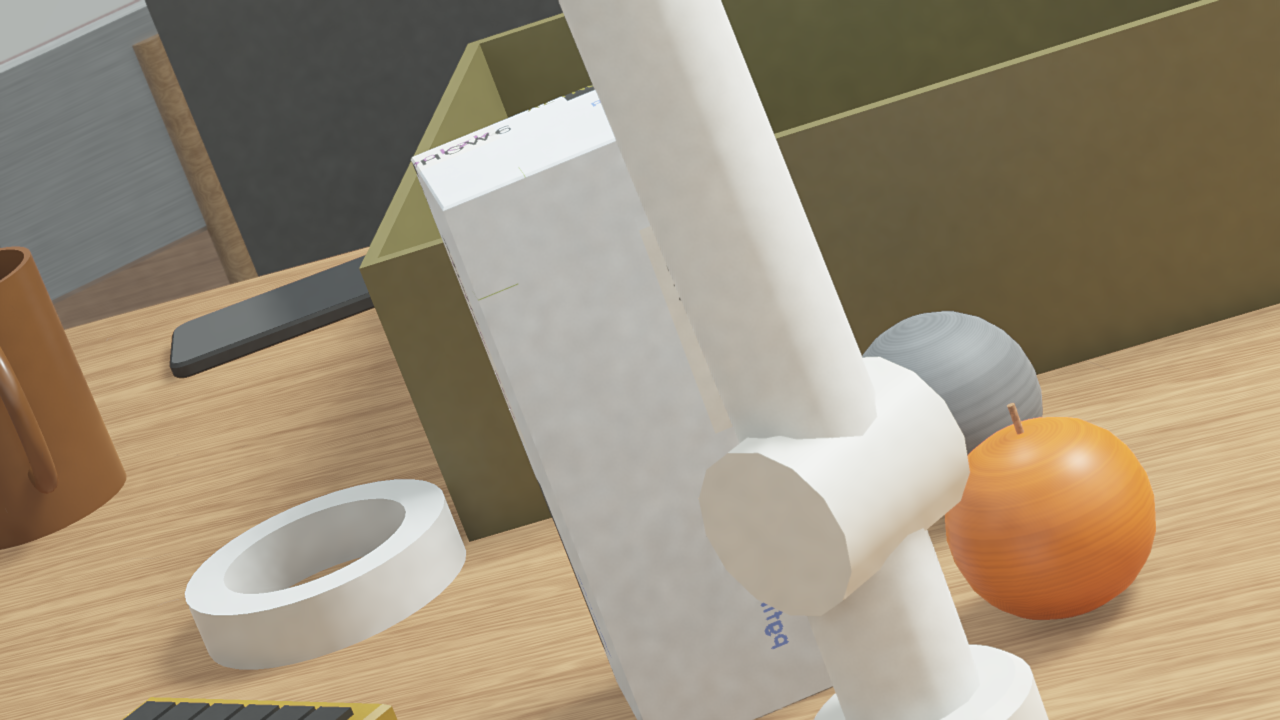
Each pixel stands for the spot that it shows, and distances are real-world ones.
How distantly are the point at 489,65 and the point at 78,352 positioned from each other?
333 millimetres

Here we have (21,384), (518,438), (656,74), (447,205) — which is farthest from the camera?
(21,384)

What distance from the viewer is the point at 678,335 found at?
48.77 inches

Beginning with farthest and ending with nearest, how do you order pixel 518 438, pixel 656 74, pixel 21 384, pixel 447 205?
1. pixel 21 384
2. pixel 518 438
3. pixel 447 205
4. pixel 656 74

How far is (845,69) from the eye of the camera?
1748mm

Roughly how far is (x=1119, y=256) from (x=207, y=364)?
565mm

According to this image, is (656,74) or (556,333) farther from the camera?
(556,333)

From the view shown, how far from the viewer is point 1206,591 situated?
1.249 metres

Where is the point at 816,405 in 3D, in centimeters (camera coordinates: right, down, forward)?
(5.1, 1.3, 111.5)

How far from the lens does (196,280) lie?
5.678m

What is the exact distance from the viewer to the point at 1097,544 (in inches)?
48.60

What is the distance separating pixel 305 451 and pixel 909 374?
60.5 centimetres

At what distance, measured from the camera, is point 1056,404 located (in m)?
1.444

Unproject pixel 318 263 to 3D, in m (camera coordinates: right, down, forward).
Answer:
(-0.163, -0.049, 1.975)

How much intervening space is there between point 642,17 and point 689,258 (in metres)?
0.072

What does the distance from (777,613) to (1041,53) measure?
0.906 feet

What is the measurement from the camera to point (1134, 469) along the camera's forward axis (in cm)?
125.0

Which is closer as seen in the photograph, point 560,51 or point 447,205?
point 447,205

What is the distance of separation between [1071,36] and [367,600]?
0.461 m

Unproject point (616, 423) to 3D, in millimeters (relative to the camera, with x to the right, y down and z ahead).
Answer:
(-8, 20, 1243)

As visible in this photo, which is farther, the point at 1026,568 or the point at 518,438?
the point at 518,438

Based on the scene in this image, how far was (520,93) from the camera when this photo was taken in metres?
1.767

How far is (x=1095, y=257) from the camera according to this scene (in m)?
1.459
